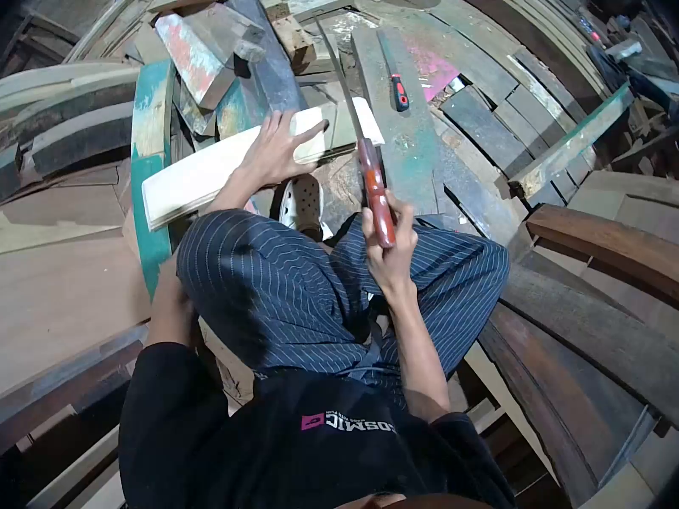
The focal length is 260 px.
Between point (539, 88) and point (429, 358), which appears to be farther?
point (539, 88)

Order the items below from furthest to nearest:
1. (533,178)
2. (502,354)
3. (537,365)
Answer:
(533,178) > (502,354) > (537,365)

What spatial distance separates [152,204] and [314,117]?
1.127 ft

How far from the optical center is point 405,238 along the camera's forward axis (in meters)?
0.309

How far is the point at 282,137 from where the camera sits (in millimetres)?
384

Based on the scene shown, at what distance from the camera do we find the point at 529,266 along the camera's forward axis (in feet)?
1.739

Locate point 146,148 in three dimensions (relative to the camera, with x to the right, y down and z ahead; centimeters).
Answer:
(-47.3, -25.9, 47.0)

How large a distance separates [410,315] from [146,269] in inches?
23.75

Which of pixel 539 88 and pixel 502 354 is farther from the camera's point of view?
pixel 539 88

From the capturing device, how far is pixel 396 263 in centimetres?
33.2

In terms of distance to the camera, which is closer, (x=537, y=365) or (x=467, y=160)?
(x=537, y=365)

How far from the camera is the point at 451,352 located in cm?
46.2

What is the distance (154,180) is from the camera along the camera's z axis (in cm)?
38.5

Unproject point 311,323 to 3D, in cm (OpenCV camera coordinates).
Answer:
(-3.7, 9.2, 33.9)

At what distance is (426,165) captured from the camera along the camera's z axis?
0.539 m

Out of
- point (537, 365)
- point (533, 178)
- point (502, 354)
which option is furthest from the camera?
point (533, 178)

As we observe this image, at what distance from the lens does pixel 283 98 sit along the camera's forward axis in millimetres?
475

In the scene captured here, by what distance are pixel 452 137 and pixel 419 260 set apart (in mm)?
373

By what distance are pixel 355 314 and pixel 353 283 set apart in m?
0.067

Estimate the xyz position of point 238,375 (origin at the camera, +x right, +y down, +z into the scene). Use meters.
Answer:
(-0.299, 0.360, 0.678)

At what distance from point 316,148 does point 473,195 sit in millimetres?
438

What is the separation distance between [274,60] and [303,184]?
0.335m

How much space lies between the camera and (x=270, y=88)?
1.520 feet
